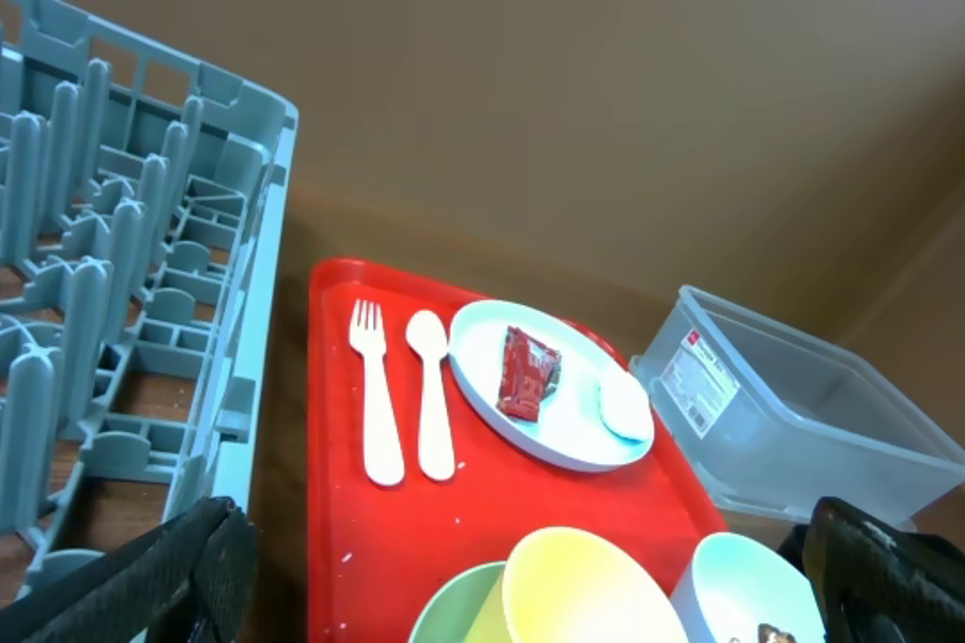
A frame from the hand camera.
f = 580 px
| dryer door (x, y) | Not in view |
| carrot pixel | Not in the image |
| cup (x, y) | [603, 590] |
